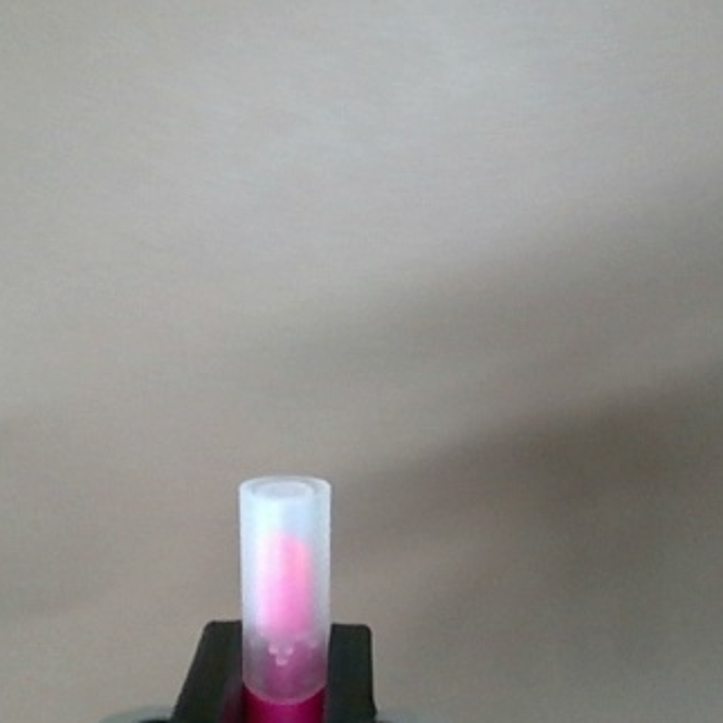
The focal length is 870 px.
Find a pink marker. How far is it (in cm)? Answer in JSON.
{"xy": [284, 510], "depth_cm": 14.0}
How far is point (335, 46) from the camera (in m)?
0.33
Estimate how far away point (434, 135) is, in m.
0.33
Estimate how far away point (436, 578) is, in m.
0.36
